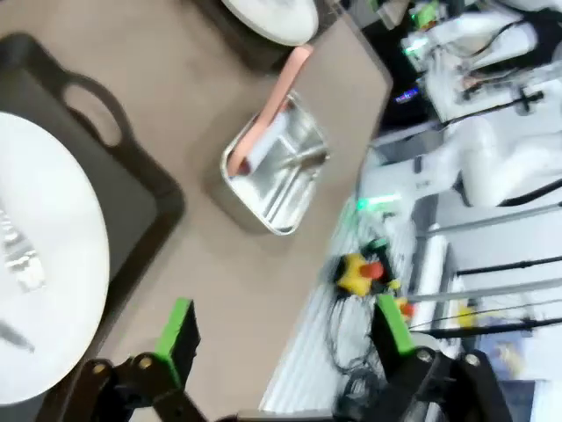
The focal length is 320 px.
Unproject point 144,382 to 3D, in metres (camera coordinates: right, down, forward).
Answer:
(-0.042, 0.051, 0.082)

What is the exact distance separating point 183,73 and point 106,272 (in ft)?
0.87

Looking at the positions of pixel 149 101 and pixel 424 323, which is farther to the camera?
pixel 424 323

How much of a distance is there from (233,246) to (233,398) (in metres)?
0.19

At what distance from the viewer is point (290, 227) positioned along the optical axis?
385 mm

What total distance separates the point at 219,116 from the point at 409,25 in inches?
70.79

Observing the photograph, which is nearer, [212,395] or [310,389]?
[212,395]

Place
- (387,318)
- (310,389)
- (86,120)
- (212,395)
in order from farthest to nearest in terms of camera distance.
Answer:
(310,389) → (212,395) → (86,120) → (387,318)

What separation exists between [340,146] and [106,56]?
1.414ft

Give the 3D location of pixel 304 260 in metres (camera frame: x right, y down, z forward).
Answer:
(0.035, 0.067, 0.470)

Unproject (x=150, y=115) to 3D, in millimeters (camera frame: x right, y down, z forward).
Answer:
(-149, -115, 334)

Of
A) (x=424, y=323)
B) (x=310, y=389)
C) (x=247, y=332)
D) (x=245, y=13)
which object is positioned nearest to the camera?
(x=247, y=332)

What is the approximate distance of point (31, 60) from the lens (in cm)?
23.5

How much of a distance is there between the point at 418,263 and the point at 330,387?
1.912 ft

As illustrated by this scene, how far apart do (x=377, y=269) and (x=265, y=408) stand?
1.267ft

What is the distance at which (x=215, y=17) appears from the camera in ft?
1.39

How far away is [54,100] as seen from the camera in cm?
25.5

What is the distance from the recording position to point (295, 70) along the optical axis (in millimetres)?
301

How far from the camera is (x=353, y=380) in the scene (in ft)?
2.36

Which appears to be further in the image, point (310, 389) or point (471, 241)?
point (471, 241)

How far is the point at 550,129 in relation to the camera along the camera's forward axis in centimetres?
207.9

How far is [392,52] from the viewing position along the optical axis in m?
1.49

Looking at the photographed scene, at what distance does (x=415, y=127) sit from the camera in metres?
1.82
